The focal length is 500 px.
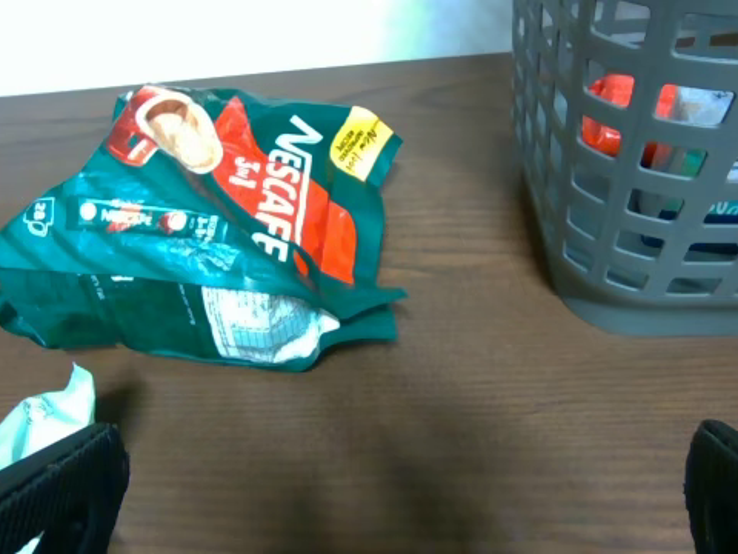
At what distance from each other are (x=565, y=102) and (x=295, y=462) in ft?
0.71

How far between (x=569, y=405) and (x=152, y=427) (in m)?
0.22

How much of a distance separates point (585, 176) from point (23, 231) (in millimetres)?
271

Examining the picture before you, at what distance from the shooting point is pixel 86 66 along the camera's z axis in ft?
1.89

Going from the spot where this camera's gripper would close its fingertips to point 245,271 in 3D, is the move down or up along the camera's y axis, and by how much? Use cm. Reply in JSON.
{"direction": "up", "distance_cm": 3.6}

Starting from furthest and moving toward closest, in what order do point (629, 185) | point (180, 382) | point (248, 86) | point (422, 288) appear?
point (248, 86)
point (422, 288)
point (180, 382)
point (629, 185)

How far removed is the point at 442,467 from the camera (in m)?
0.23

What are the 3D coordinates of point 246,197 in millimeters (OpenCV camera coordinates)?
(-69, -45, 281)

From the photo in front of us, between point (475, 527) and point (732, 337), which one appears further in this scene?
point (732, 337)

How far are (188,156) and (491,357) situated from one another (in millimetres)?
203

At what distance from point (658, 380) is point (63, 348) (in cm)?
33.1

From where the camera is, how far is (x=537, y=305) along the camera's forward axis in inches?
11.87

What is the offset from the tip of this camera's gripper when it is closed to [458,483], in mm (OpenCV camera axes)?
(43, 61, 134)

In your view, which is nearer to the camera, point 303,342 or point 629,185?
point 629,185

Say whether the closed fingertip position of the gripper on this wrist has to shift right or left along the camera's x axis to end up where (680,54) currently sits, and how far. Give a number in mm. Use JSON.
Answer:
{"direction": "right", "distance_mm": 102}

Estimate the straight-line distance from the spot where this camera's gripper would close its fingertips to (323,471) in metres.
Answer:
0.16

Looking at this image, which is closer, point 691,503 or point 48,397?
point 691,503

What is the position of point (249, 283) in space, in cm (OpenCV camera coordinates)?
(-5.6, 0.3, 23.5)

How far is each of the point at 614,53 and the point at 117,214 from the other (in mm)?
220

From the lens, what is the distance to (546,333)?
28.6cm

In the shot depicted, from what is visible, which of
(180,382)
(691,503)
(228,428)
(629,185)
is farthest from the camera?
(180,382)

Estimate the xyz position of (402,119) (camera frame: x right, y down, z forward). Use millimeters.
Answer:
(31, -151, 478)

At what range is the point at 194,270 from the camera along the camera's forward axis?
23.3 cm

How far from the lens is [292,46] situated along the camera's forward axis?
56.9cm

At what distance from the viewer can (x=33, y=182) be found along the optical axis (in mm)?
445

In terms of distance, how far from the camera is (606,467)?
0.755 feet

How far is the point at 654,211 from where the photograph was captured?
0.700 feet
